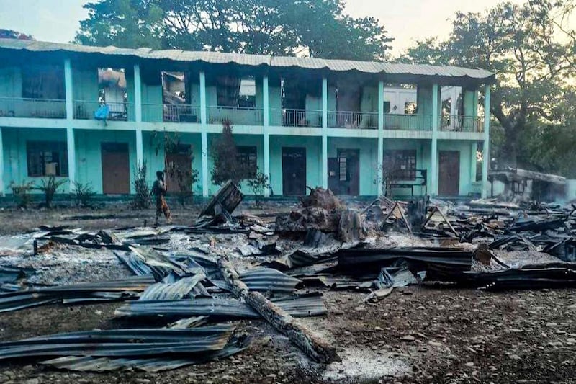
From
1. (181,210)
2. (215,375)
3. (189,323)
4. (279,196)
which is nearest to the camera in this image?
(215,375)

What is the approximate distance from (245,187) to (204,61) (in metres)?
5.91

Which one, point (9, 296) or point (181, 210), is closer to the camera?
point (9, 296)

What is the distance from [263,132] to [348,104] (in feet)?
17.2

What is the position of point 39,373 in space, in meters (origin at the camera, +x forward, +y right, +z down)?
(2.70, -1.68, 1.22)

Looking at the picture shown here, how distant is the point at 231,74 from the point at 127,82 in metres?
4.66

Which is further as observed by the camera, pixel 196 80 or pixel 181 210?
pixel 196 80

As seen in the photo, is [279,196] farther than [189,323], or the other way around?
[279,196]

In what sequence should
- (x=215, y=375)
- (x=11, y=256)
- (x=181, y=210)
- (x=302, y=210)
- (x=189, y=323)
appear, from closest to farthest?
(x=215, y=375), (x=189, y=323), (x=11, y=256), (x=302, y=210), (x=181, y=210)

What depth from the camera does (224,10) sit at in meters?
25.2

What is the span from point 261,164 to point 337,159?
391cm

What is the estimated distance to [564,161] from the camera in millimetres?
26062

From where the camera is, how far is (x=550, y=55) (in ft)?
75.7

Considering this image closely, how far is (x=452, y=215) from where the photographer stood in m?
12.7

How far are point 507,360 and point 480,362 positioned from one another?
0.20 metres

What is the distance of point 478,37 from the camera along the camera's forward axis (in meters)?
24.0

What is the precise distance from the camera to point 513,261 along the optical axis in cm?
671

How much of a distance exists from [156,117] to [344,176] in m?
9.55

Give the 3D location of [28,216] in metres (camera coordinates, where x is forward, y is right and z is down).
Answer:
(12.37, -8.03, 0.76)

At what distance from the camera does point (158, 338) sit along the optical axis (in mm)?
3080

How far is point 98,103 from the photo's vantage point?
57.1ft

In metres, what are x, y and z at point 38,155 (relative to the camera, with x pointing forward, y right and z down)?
(17.53, -10.94, -1.58)

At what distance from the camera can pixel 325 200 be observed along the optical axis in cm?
930
